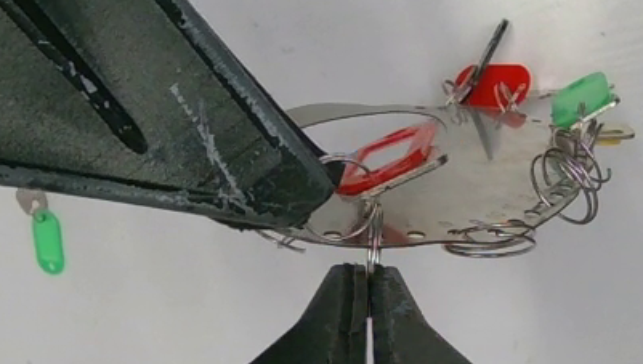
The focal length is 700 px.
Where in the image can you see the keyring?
[493,239]

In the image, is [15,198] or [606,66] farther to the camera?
[15,198]

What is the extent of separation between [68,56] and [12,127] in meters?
0.017

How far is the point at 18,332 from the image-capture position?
0.554m

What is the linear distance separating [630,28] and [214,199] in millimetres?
257

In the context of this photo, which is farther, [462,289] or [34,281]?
[34,281]

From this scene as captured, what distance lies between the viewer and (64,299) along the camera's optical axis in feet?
1.714

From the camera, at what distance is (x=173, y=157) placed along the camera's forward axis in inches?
5.34

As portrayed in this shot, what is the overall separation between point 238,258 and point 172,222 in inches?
2.00

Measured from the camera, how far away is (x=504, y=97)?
13.36 inches

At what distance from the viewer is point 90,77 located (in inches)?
5.21

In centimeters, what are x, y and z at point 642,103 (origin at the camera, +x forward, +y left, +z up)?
(32.5, -15.5, 3.8)

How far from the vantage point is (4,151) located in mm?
136

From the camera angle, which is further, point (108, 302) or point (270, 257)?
point (108, 302)

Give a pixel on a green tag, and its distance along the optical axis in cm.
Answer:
(581,100), 33.2 cm

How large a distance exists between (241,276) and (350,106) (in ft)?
0.455

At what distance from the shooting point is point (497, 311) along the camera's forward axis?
0.388m

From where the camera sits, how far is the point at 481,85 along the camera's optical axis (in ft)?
1.145

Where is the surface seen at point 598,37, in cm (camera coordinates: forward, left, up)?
(32.4, -13.3, 6.9)
